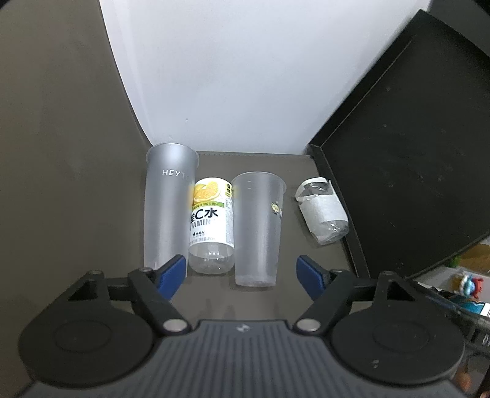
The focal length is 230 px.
> Measured side to side, is the small paper-wrapped jar larger than 10 centimeters?
no
> Please give distance of the black board at (398, 159) from the small paper-wrapped jar at (323, 211).
16.4 centimeters
> Which is at less depth: the small paper-wrapped jar or the frosted grey HEYTEA cup?
the frosted grey HEYTEA cup
